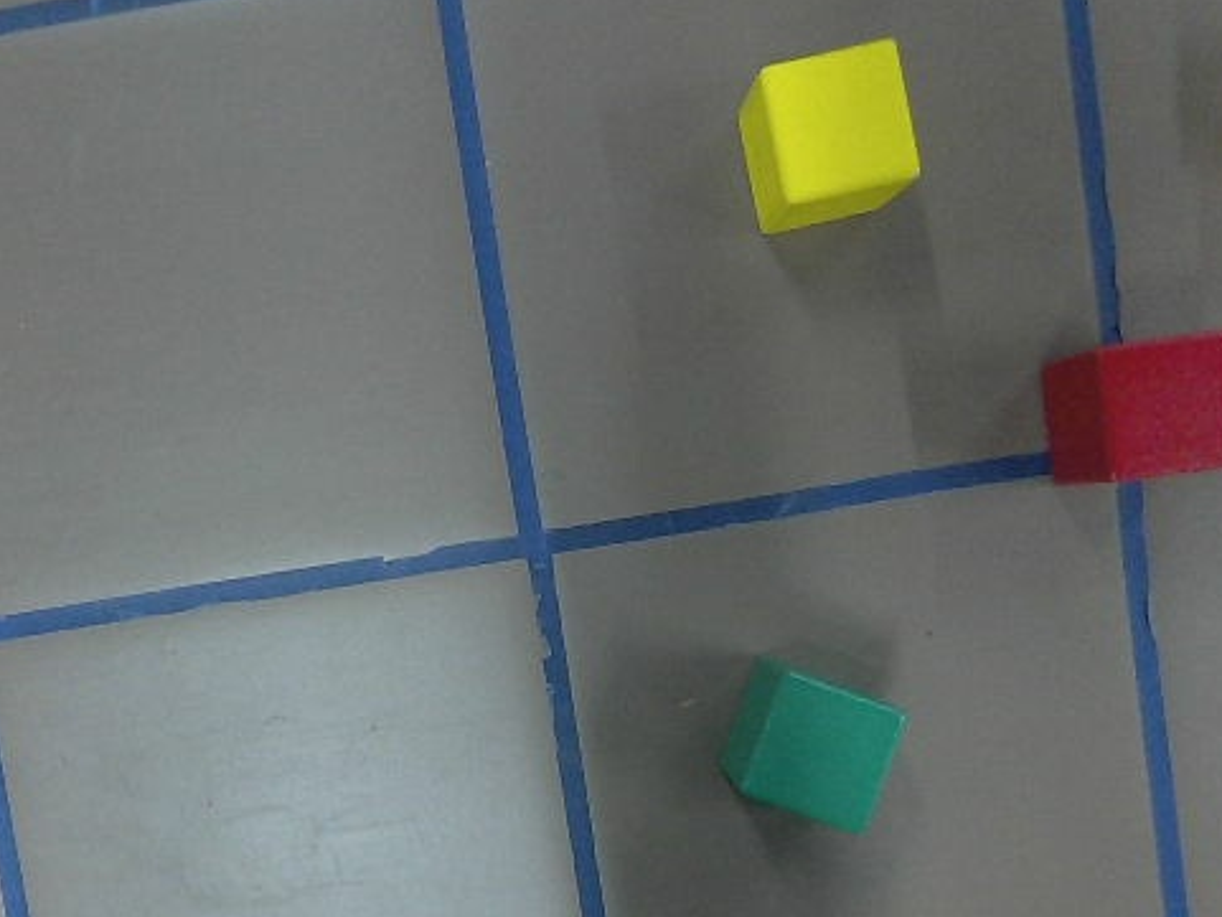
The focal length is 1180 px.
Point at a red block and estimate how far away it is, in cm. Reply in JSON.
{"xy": [1141, 410], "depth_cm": 42.5}
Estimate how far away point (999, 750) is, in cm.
48.4
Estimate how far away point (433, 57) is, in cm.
46.7
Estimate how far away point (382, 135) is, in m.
0.470
